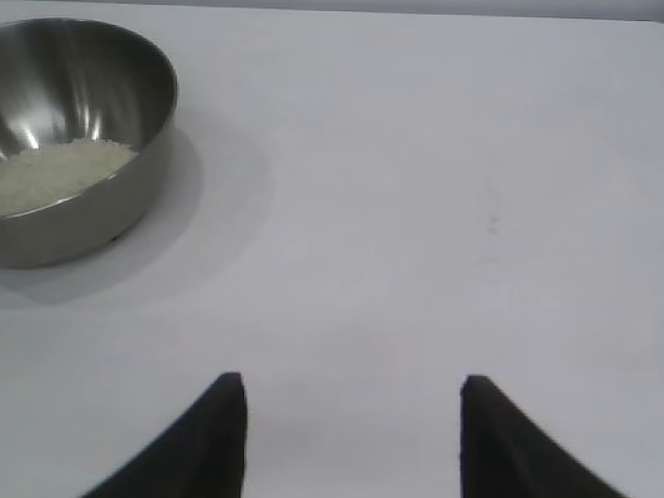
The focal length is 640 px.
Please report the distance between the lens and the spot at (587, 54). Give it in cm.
60.6 cm
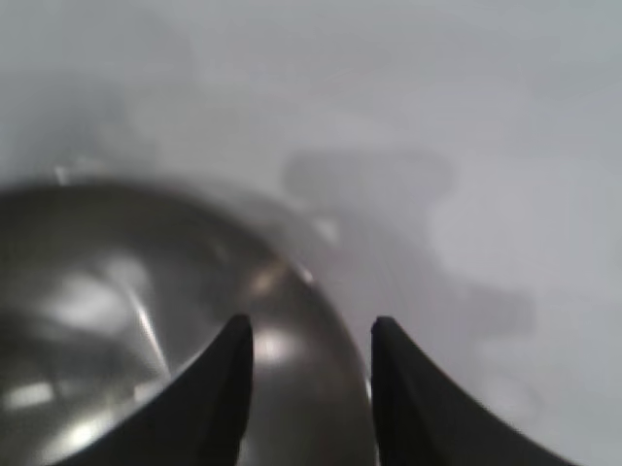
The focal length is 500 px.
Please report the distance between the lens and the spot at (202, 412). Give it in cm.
7.9 cm
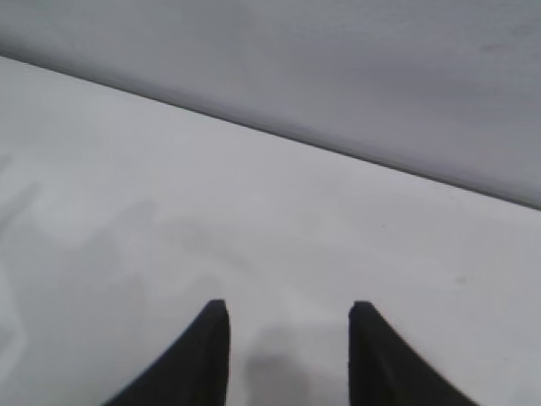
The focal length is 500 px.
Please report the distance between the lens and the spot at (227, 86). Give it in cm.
35.9 cm
